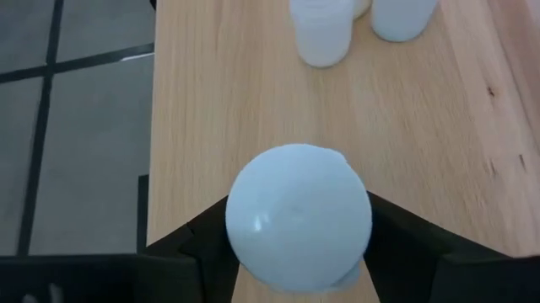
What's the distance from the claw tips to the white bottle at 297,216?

0.038 m

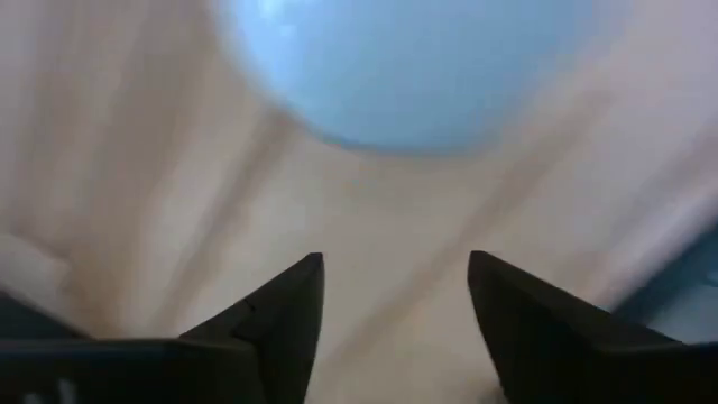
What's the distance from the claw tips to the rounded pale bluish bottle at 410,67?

0.067 m

